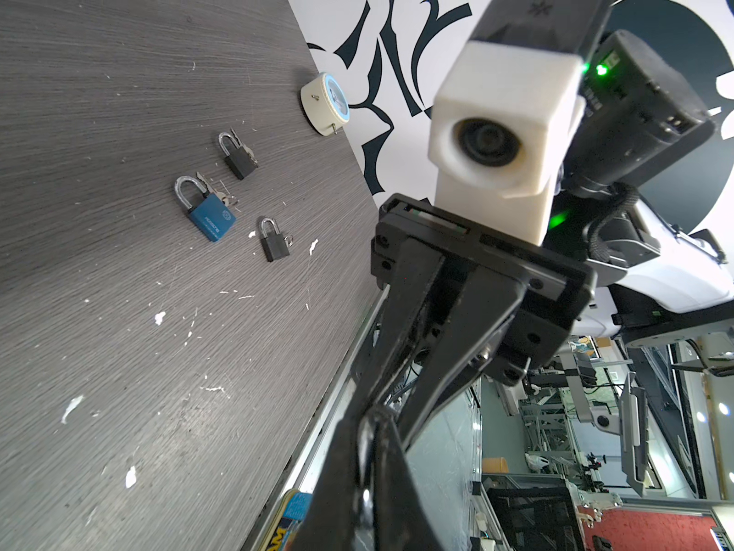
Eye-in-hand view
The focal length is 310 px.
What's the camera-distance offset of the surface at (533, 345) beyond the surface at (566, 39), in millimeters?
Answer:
76
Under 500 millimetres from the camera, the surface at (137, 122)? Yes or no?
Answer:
Yes
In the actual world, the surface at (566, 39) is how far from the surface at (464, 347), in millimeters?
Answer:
91
